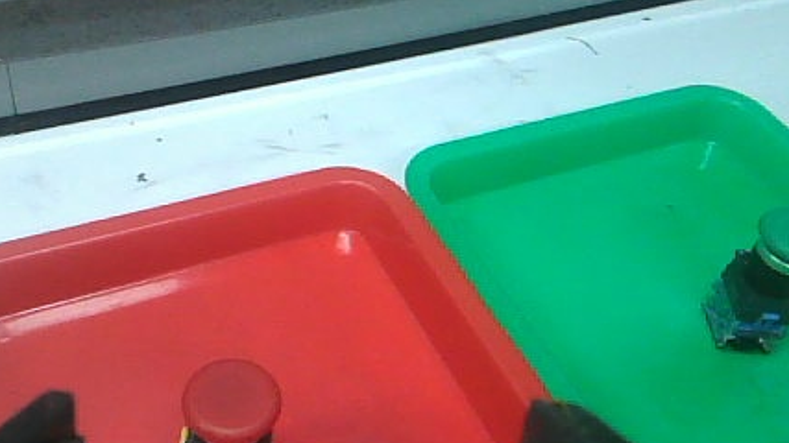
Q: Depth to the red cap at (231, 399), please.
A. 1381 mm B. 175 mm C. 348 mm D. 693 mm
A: C.
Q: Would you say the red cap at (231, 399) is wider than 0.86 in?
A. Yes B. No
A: A.
